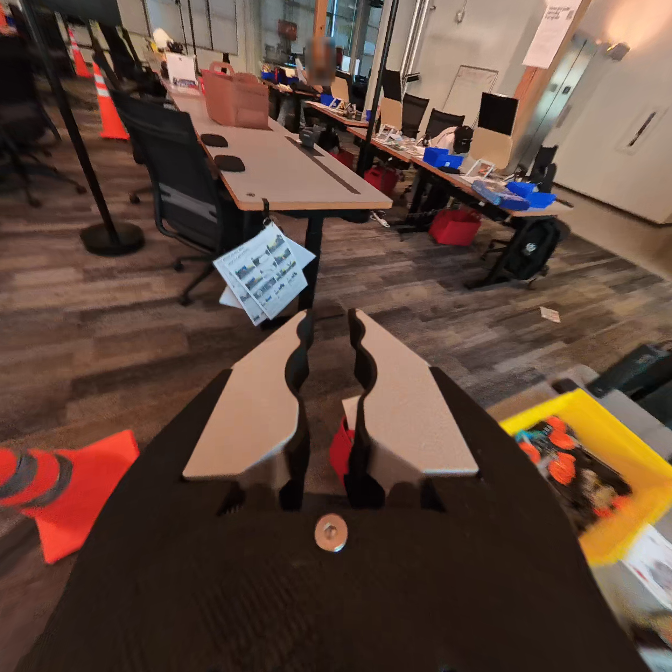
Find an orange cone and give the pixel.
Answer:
(72,483)

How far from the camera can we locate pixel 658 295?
306.1 centimetres

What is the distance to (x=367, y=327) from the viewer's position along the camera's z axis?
0.116m

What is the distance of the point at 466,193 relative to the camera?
226.8 cm

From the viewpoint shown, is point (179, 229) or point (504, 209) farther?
point (504, 209)

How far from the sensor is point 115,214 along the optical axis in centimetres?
235.9

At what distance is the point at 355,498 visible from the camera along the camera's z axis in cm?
106.3

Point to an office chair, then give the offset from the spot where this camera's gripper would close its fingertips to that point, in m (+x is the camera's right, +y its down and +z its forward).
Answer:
(182, 174), offset (-0.729, -0.754, 1.186)

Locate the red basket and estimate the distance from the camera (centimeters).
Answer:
(340, 450), 111.1 centimeters

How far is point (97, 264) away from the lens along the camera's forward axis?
73.98 inches

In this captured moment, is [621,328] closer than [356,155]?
Yes

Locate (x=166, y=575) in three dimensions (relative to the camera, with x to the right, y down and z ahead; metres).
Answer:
(-0.027, 0.038, 0.045)

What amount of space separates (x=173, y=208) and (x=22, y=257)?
1166mm

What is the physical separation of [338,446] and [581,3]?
373.3cm

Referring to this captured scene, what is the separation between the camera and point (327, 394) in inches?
57.99

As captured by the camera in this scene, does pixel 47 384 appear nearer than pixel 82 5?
Yes

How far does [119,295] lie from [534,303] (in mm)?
3170

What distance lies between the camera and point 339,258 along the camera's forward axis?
2.483m

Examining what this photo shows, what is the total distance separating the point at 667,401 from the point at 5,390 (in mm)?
3113

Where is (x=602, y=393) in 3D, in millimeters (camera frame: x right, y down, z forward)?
(715, 154, 758)

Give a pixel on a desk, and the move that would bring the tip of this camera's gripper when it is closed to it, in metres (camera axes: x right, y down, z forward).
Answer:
(291, 174), offset (-0.225, -0.800, 1.266)
